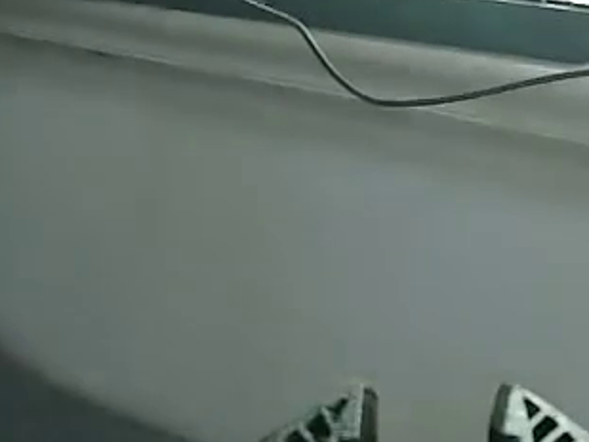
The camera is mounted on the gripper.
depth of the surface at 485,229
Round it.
Its depth is about 39 centimetres.

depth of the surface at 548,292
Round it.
Its depth is about 38 centimetres.

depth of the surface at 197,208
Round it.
Its depth is about 51 centimetres.

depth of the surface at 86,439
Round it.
Its depth is about 57 centimetres.

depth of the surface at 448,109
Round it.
Its depth is about 35 centimetres.

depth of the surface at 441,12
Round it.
Its depth is about 36 centimetres.

